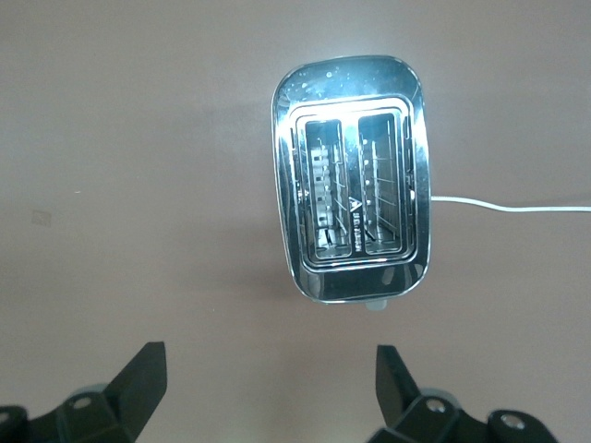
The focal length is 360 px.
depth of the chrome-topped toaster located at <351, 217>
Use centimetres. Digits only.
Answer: 36.4
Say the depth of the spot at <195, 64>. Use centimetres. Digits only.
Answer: 51.4
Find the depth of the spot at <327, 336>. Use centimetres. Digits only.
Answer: 58.6
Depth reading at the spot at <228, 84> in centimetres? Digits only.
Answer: 51.9
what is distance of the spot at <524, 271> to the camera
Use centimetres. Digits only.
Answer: 56.2
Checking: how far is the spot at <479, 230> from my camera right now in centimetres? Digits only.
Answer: 55.1
